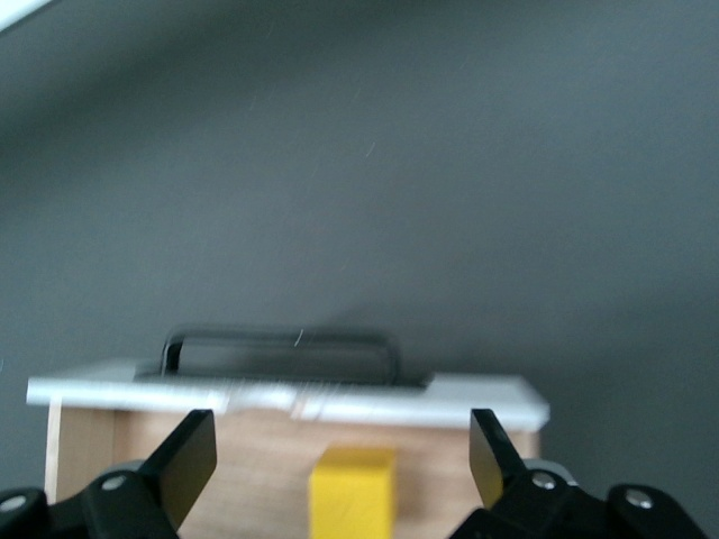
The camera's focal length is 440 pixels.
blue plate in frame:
no
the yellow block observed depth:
27.3 cm
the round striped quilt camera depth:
no round striped quilt in this image
